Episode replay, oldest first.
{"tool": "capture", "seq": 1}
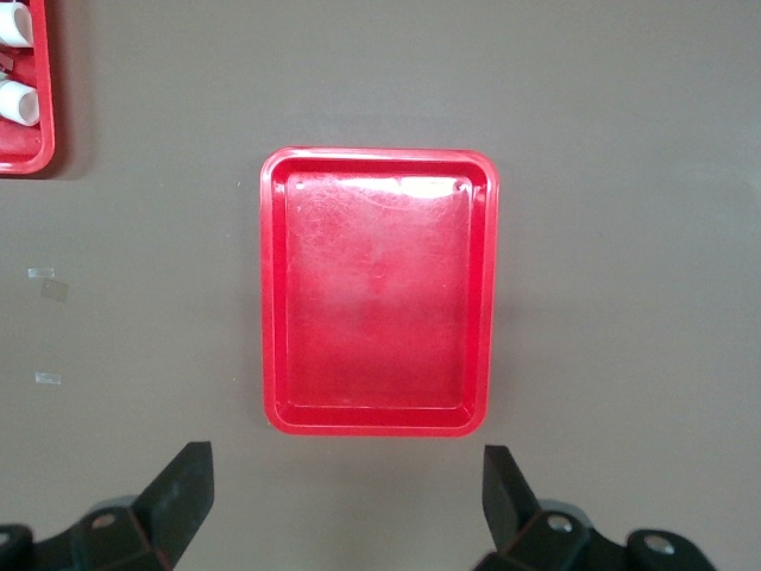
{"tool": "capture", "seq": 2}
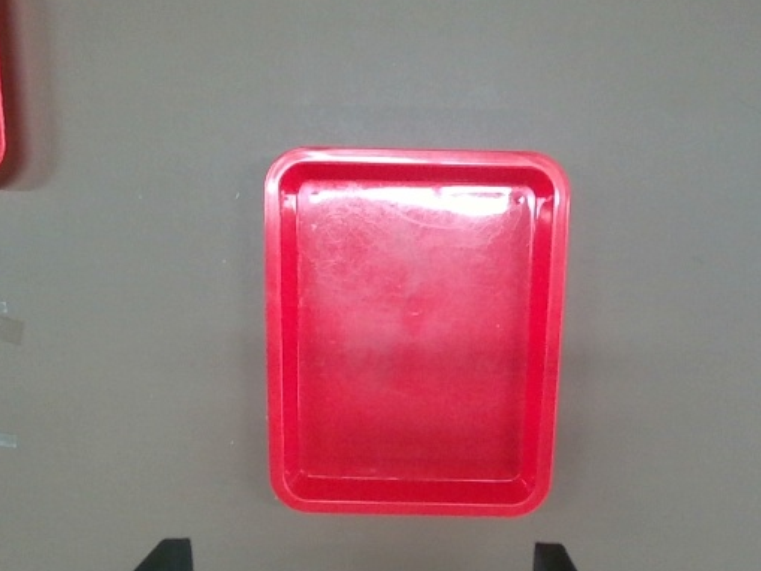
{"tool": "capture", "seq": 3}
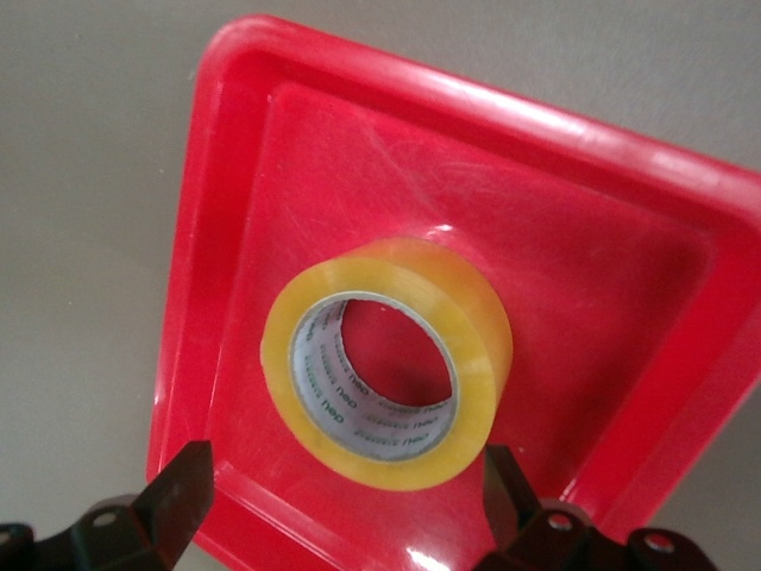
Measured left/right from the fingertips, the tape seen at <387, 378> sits 0.014 m to the right.
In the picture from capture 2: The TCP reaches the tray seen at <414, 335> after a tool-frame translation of 0.021 m to the right, 0.024 m up and 0.388 m forward.
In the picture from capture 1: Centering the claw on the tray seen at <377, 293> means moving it 0.007 m to the right and 0.008 m up.
